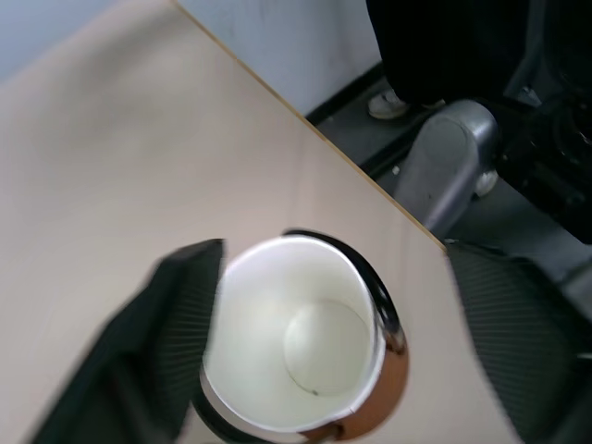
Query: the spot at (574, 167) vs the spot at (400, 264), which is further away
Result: spot at (574, 167)
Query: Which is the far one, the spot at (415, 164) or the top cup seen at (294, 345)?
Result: spot at (415, 164)
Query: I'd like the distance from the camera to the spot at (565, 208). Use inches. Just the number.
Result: 15.4
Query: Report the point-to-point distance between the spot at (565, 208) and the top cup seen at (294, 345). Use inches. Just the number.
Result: 13.6
